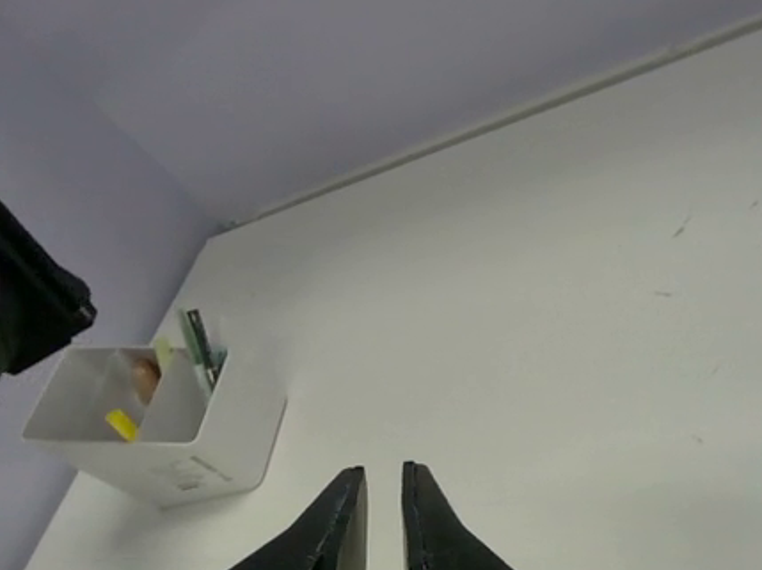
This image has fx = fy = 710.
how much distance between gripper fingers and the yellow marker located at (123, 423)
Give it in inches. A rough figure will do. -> About 17 inches
